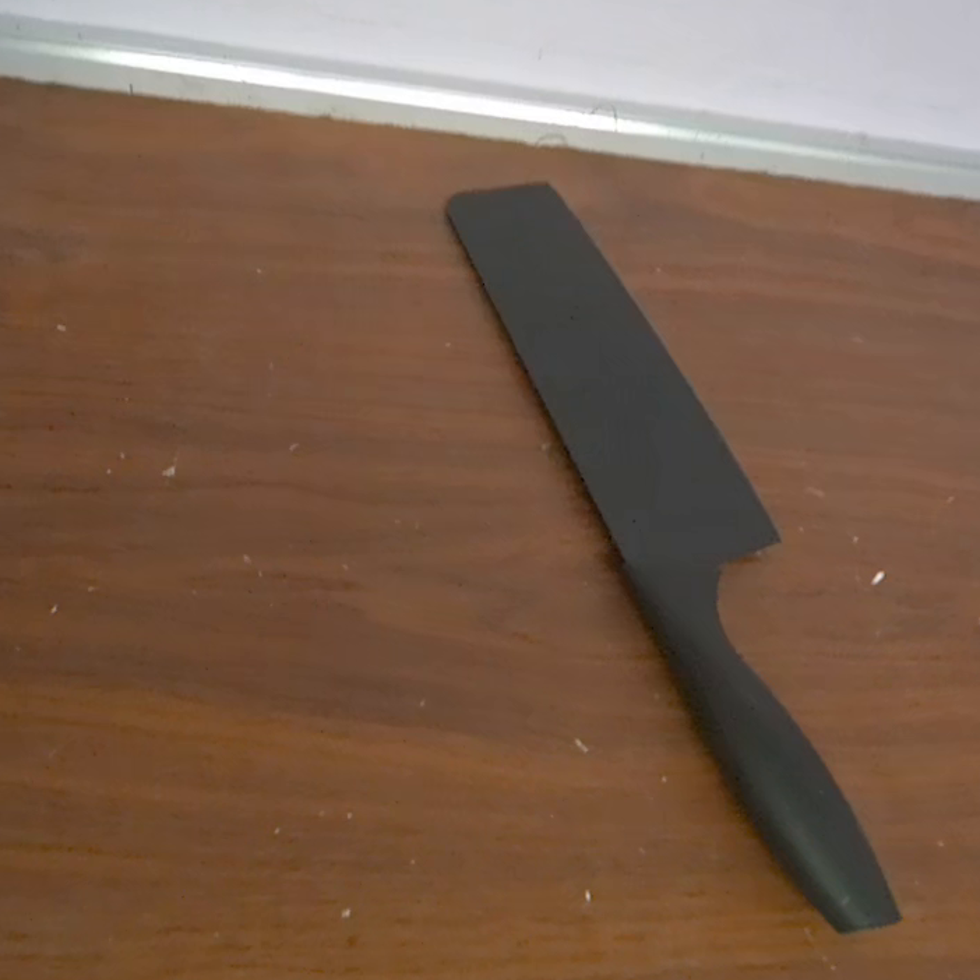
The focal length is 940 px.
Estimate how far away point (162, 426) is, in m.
0.318
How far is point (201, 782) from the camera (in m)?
0.268
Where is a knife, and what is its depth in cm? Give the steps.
Pixel: (686, 517)
Opposite edges: (519, 186), (881, 924)
Apparent span = √((881 − 519)² + (924 − 186)²) = 822 px
True span ≈ 28.2 cm
Depth = focal length × true span / apparent span = 940 × 28.2 / 822 = 32.2 cm
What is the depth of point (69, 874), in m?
0.251
